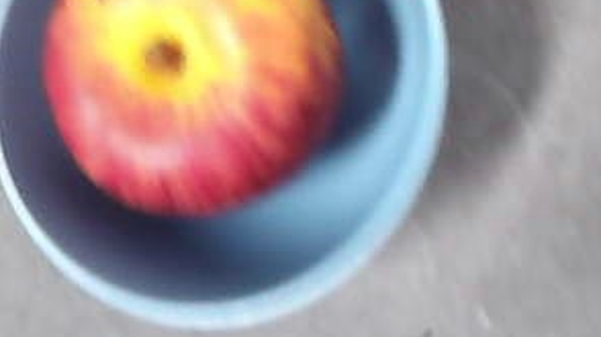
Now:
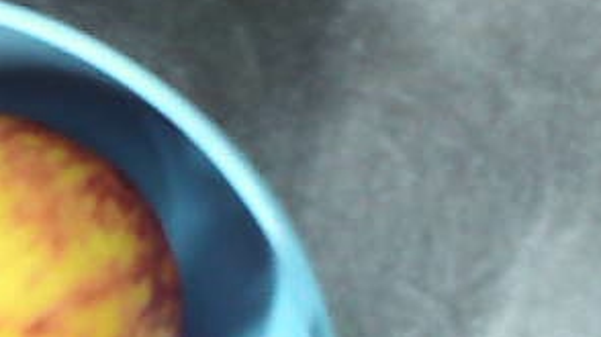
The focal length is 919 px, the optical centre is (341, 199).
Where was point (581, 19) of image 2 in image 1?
out of view
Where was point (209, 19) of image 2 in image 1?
out of view
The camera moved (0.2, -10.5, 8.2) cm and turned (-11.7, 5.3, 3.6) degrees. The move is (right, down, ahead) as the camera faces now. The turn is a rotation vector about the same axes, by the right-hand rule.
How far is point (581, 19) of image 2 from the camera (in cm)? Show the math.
In image 1: out of view, so can't triangulate
Depth by eye ≈ 15.8 cm
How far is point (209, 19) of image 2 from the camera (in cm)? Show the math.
In image 1: out of view, so can't triangulate
Depth by eye ≈ 16.9 cm
